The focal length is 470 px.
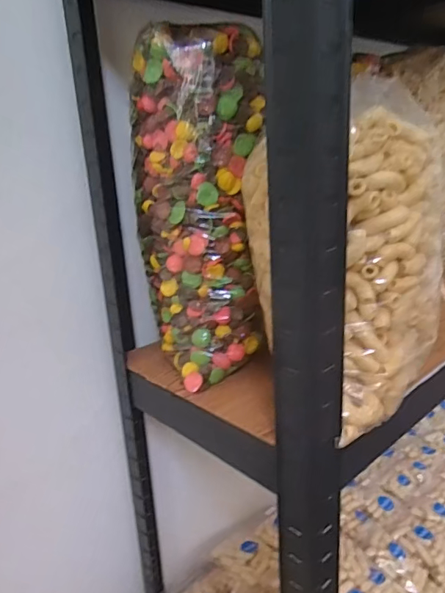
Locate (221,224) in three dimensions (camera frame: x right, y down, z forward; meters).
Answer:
(-0.001, -0.073, 0.472)

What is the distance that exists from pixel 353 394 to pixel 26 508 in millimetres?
428

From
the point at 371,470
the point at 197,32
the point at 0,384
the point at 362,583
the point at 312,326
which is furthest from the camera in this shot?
the point at 371,470

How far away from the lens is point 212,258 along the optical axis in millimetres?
476

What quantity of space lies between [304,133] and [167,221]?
0.209 meters

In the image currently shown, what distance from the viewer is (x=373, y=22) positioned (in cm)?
83.6

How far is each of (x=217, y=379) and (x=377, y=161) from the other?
254 millimetres

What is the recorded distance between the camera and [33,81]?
0.429 m

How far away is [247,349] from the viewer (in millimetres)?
493

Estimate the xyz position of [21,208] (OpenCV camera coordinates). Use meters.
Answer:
(-0.199, -0.088, 0.462)

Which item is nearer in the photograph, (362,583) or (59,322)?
(59,322)

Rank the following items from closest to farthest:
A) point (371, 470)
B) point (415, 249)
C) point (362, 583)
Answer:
point (415, 249) < point (362, 583) < point (371, 470)

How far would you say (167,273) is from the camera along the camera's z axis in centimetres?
49.2

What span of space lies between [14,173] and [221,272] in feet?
0.719

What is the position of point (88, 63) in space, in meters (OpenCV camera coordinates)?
(-0.129, -0.224, 0.448)

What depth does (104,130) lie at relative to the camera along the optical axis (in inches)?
19.54

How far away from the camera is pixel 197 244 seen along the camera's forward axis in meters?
0.474

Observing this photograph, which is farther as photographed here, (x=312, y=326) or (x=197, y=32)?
(x=197, y=32)

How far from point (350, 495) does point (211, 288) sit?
1.724ft

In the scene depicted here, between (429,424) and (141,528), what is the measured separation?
701 mm

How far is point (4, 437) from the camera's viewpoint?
1.757ft

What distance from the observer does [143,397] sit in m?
0.521

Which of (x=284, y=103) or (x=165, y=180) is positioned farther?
(x=165, y=180)
